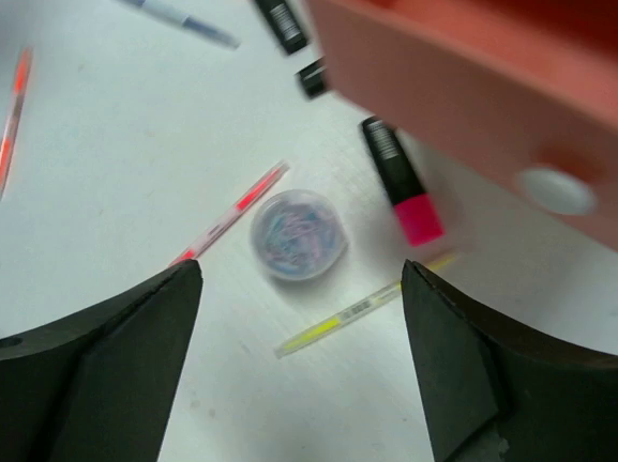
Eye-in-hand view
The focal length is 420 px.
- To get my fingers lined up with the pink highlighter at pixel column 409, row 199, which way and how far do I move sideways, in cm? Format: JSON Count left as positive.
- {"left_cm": -7}
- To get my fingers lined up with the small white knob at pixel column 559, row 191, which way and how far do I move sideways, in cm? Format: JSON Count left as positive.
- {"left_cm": -8}
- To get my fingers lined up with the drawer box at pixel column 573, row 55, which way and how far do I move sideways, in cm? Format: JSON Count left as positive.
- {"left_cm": -11}
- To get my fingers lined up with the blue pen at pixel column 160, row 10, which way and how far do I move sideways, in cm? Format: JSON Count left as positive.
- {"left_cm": 14}
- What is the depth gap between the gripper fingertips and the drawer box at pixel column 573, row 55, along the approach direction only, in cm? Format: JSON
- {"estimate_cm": 8}
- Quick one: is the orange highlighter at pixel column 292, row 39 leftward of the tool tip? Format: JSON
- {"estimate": true}
